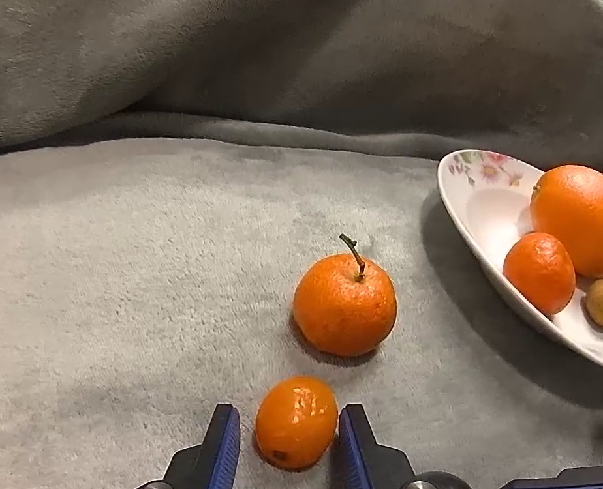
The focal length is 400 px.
pixel (310, 126) further than 62 cm from cam -> no
Could you check which is nearer to the camera, pixel (389, 487) or pixel (55, 182)? -> pixel (389, 487)
depth from camera for pixel (340, 87) -> ~24.9 cm
What distance is there between pixel (340, 87) and pixel (296, 149)? -> ~5.2 cm
Looking at this photo, what's the depth of pixel (296, 149)? -> ~25.0 cm
How distant is pixel (344, 163) from pixel (200, 367)? -> ~16.4 cm
Say the depth of pixel (200, 367). -> ~12.5 cm
